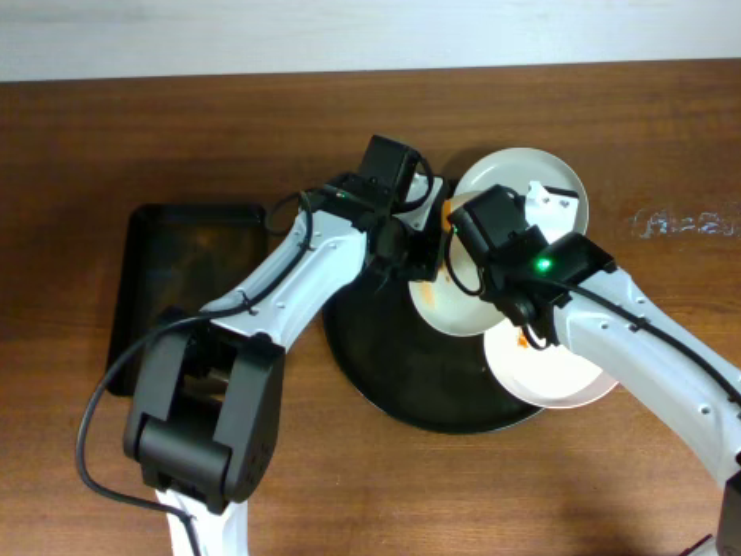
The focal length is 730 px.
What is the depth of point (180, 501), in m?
0.544
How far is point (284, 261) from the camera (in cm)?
58.1
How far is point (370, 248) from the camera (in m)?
0.676
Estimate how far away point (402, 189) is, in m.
0.748
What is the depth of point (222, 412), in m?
0.493
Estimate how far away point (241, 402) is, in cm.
48.9
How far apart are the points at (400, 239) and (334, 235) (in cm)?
16.5
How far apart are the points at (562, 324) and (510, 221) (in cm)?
11.7
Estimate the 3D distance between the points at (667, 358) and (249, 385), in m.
0.284
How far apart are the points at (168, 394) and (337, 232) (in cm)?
20.2
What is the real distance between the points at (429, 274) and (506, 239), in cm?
20.3
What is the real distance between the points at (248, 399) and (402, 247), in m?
0.333
